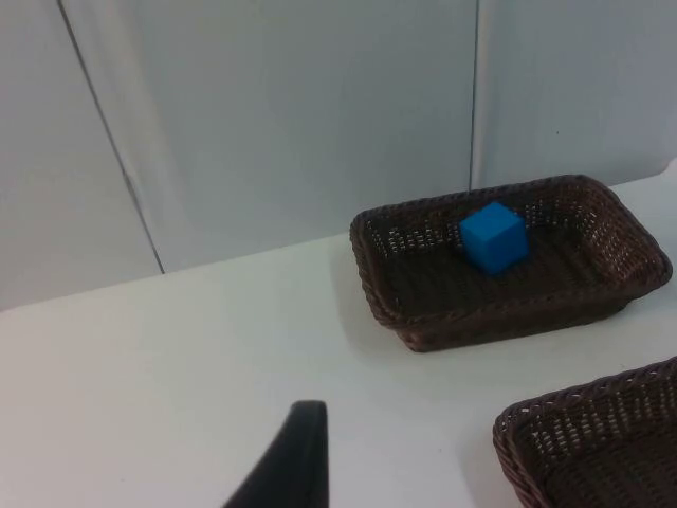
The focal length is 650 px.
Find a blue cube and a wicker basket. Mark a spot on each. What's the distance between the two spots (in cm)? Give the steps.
Blue cube: pixel (494, 232), depth: about 68.3 cm
Wicker basket: pixel (593, 261), depth: about 71.0 cm
Difference across the image: about 11.8 cm
Depth difference = 71.0 - 68.3 = 2.7 cm
Distance = sqrt(difference across the image^2 + depth difference^2) = sqrt(11.8^2 + 2.7^2) = 12.1 cm
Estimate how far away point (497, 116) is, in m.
0.766
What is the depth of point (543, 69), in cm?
74.0
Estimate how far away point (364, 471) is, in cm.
56.5
